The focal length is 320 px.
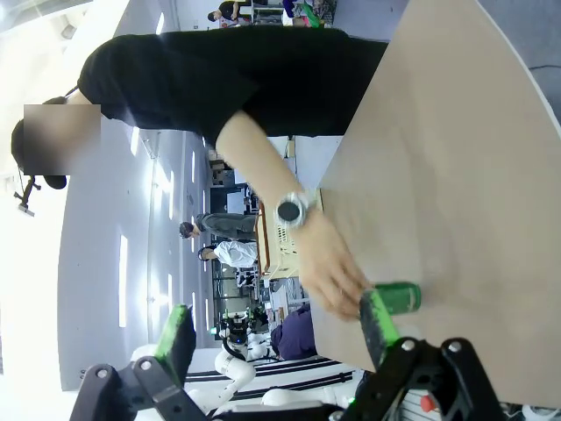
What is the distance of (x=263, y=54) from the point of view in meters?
0.67

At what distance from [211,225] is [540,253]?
3.23 m

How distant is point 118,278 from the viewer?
3409 mm

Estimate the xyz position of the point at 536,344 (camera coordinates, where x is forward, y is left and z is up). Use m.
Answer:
(0.238, -0.276, -0.136)

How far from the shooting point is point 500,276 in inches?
12.06

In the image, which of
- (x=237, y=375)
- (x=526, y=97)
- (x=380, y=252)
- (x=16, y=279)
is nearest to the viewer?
(x=526, y=97)

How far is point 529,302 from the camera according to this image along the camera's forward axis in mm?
258

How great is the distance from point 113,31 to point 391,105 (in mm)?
4201

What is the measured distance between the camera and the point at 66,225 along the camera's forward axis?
252.0 centimetres

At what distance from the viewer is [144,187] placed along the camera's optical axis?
436.3 centimetres

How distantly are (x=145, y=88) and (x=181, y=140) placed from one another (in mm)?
5110

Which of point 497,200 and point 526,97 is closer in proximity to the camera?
point 526,97

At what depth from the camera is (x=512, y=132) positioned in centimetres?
27.8

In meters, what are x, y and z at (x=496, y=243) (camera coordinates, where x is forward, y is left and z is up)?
(0.315, -0.260, -0.032)

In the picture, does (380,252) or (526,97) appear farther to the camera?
(380,252)

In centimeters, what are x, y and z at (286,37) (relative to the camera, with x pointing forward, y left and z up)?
(67.8, -1.6, 43.2)

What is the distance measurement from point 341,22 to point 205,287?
15.873 feet

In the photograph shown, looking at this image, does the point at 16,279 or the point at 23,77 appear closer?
the point at 16,279

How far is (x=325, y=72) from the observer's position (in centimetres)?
72.0

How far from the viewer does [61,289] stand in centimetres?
233.0

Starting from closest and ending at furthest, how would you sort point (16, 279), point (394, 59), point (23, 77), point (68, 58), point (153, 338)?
point (394, 59) → point (16, 279) → point (23, 77) → point (68, 58) → point (153, 338)

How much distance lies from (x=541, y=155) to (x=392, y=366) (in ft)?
0.98

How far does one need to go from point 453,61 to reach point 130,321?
13.471 feet
